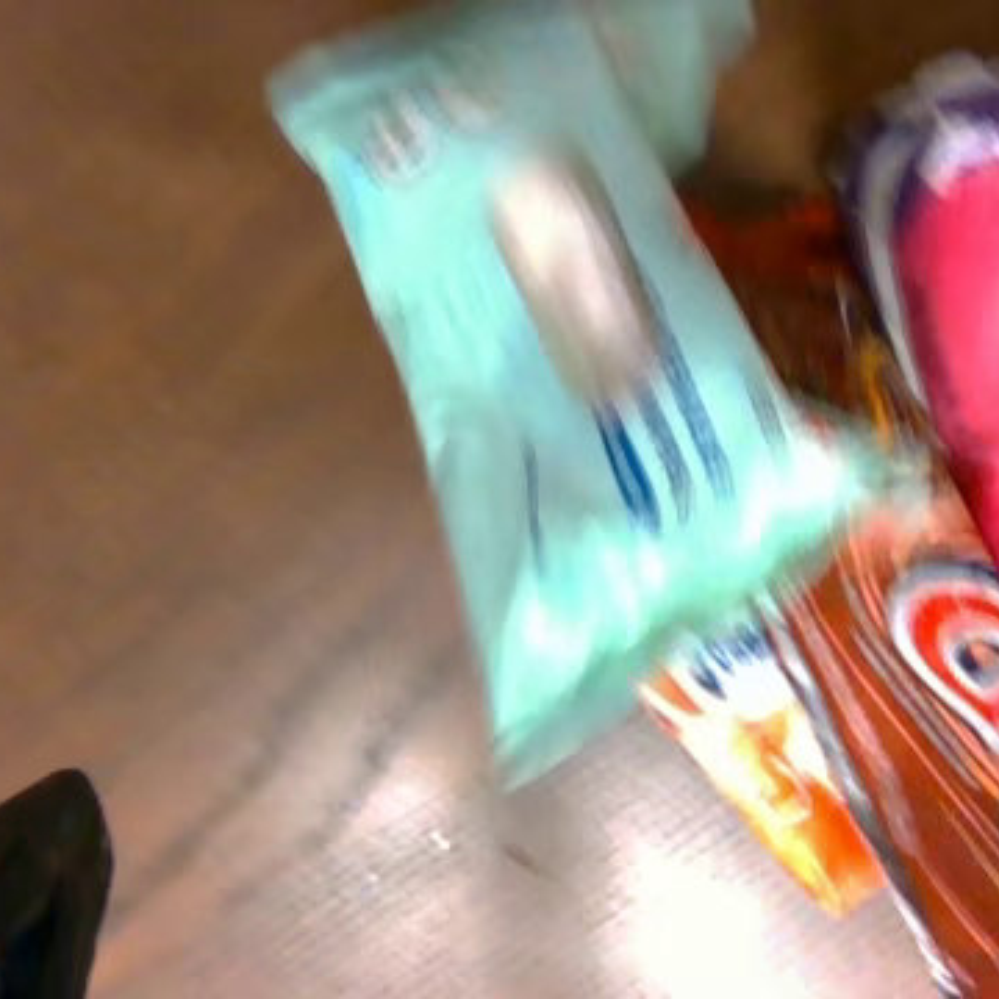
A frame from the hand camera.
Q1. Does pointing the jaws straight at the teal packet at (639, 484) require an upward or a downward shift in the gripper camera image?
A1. Up.

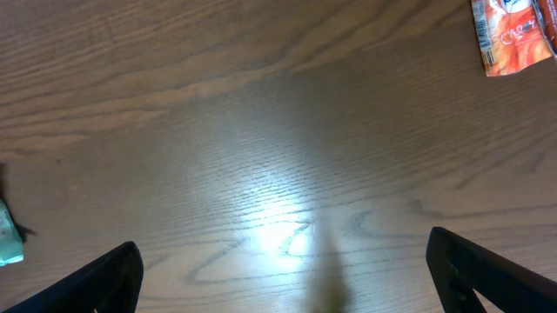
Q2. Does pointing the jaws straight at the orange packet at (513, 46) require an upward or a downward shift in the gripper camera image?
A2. Up.

